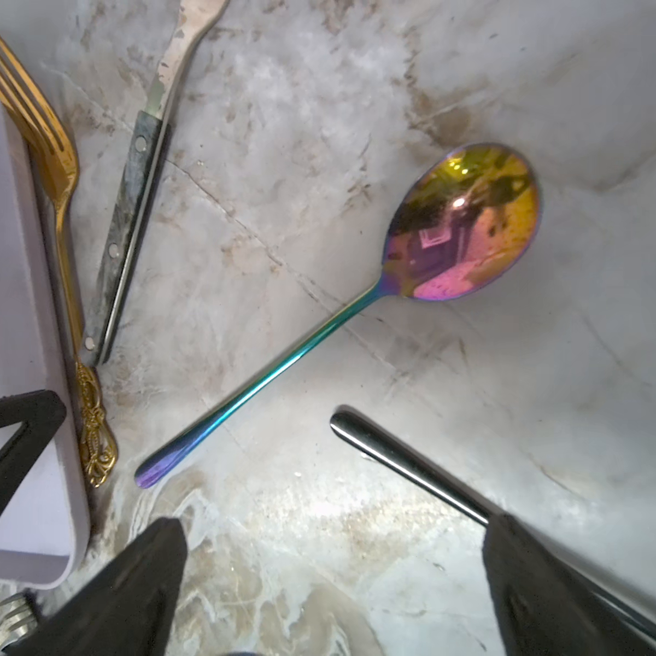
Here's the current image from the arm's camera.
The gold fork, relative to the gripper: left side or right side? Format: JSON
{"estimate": "left"}

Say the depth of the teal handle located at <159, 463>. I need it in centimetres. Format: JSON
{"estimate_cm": 17.8}

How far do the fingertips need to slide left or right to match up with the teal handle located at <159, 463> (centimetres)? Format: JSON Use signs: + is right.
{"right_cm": -8.6}

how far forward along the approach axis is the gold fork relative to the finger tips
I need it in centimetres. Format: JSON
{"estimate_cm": 14.1}

